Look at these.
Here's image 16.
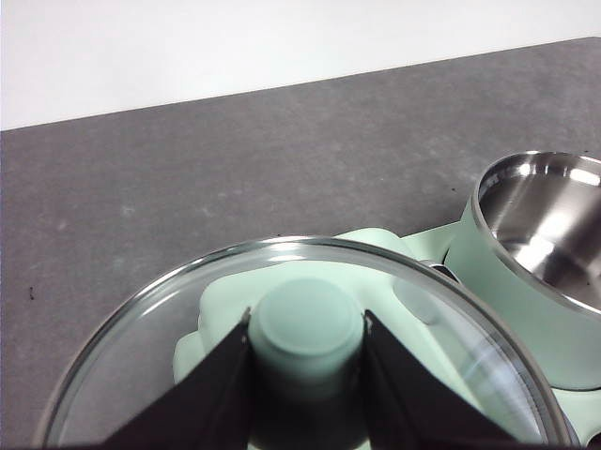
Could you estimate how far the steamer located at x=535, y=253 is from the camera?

36.8cm

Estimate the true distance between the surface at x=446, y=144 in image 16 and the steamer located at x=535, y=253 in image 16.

24.7cm

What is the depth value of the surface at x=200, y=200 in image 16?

47.7cm

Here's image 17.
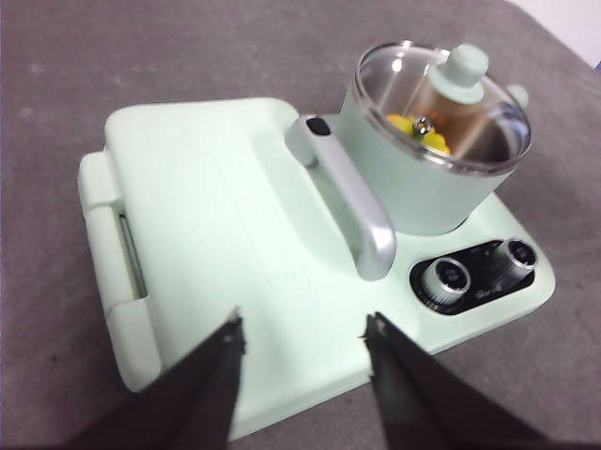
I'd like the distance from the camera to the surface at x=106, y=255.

27.7cm

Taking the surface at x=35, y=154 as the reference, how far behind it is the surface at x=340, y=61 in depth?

23.3cm

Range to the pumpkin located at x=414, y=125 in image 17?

36.4cm

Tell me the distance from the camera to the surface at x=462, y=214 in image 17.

36.9cm

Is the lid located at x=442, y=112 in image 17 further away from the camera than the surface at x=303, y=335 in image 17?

Yes

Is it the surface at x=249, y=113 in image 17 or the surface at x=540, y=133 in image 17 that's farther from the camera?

The surface at x=540, y=133 in image 17

